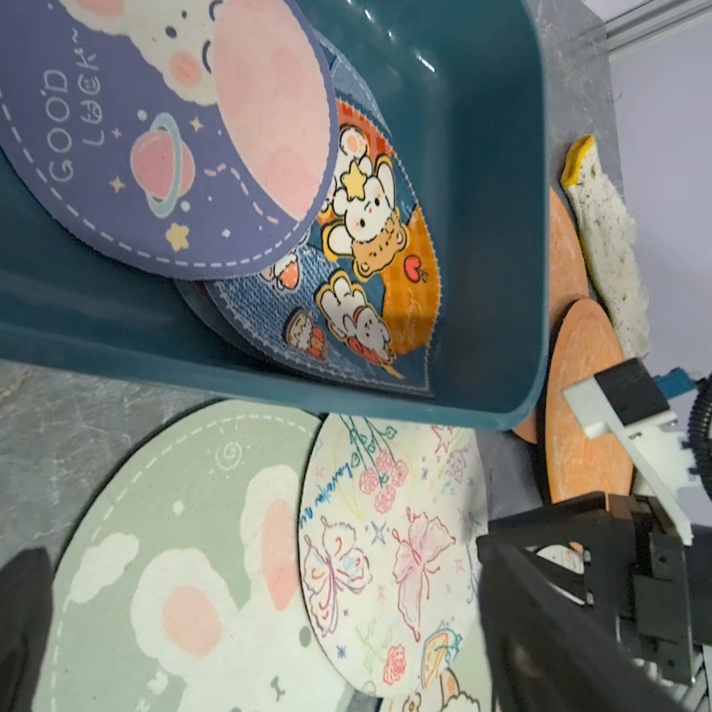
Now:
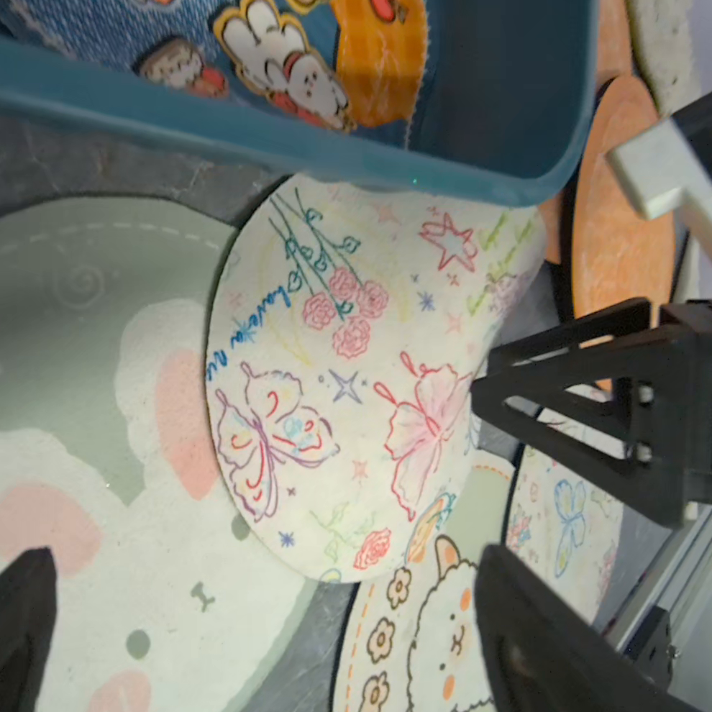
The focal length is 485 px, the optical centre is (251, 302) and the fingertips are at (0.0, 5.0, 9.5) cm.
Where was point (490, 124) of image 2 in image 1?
[482, 357]
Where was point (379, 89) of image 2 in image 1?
[408, 325]
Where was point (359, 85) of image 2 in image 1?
[397, 324]
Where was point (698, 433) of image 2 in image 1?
[624, 593]
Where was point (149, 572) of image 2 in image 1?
[247, 663]
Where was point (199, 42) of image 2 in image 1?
[309, 310]
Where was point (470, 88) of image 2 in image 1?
[469, 330]
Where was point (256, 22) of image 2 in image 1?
[338, 291]
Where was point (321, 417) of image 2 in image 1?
[364, 555]
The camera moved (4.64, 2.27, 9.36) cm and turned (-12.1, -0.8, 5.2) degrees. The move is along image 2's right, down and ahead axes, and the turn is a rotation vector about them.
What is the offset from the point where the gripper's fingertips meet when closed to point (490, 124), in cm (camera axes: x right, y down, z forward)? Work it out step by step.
Same point in image 1: (482, 357)
Lens distortion: small, but non-square pixels can throw off triangulation
Depth by eye ~ 18.6 cm
Right of the camera ~ 9.2 cm
Down from the camera ~ -6.4 cm
Offset = (right, down, depth) - fingertips = (9.2, -6.4, 18.6) - (0.0, 5.0, 9.5) = (9.2, -11.4, 9.1) cm
Between the fingers? no
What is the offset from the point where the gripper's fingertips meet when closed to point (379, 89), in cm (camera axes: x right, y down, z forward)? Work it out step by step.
Same point in image 1: (408, 325)
Lens distortion: small, but non-square pixels can throw off triangulation
Depth by eye ~ 19.4 cm
Right of the camera ~ 5.1 cm
Down from the camera ~ -8.0 cm
Offset = (right, down, depth) - fingertips = (5.1, -8.0, 19.4) - (0.0, 5.0, 9.5) = (5.1, -13.0, 9.9) cm
Between the fingers? no
